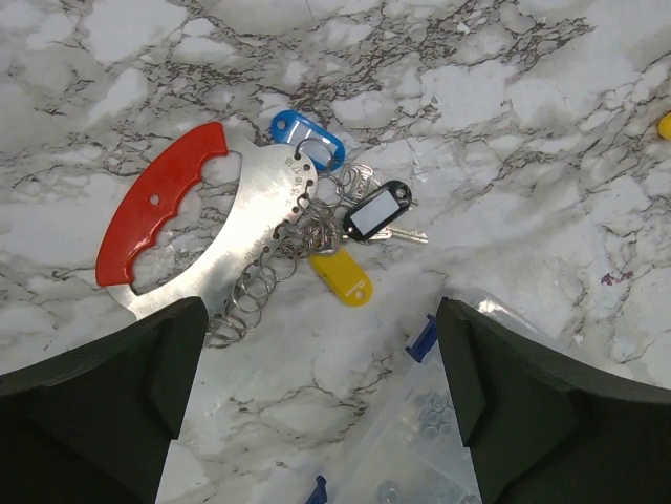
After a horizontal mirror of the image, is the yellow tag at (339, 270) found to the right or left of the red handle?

Left

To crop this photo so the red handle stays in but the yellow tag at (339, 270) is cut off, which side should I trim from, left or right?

Right

